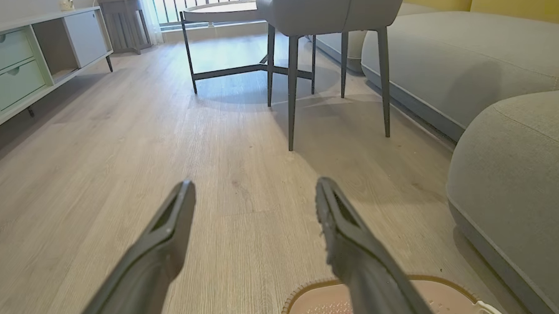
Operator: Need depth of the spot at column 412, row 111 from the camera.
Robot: 52.9 inches from the camera.
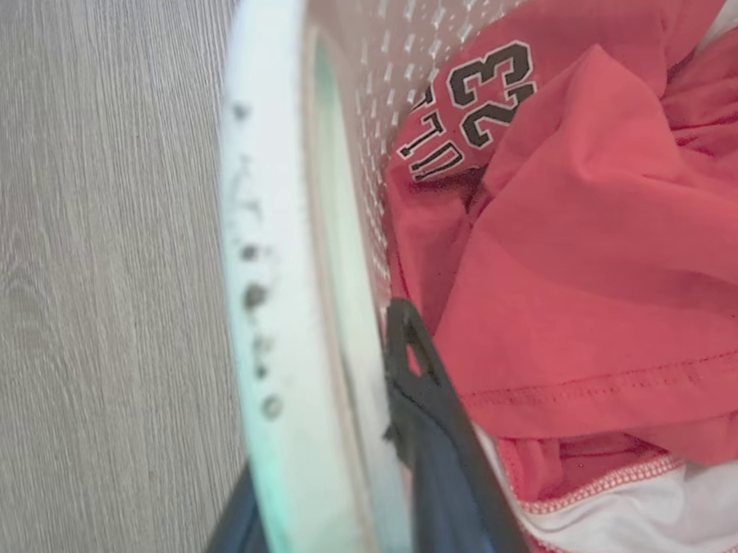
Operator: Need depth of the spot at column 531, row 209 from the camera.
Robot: 5.0 inches from the camera.
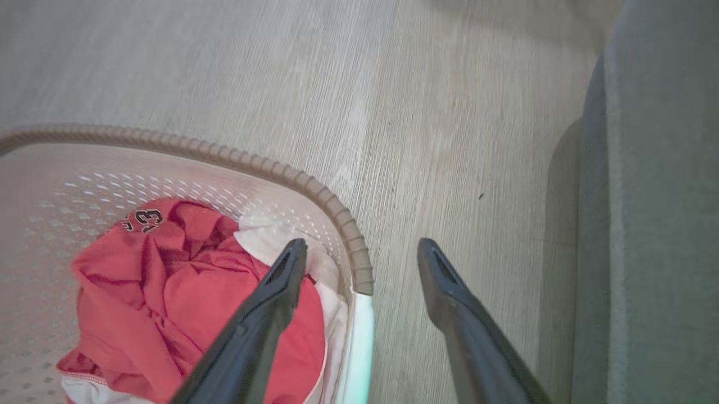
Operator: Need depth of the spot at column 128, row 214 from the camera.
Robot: 10.3 inches from the camera.
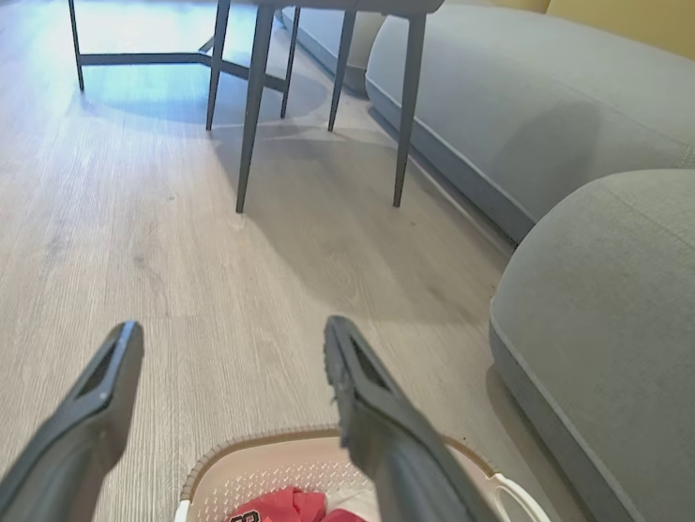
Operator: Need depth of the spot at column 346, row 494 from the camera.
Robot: 19.6 inches from the camera.
